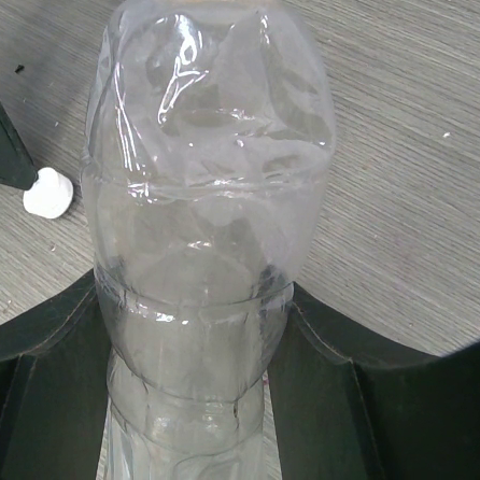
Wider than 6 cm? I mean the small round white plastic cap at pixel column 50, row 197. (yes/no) No.
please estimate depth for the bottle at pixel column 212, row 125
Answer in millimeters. Approximately 146 mm.
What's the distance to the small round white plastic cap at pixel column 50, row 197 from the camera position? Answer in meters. Approximately 0.265 m.
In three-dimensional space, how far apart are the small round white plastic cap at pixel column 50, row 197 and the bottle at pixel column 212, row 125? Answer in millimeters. Approximately 156 mm.
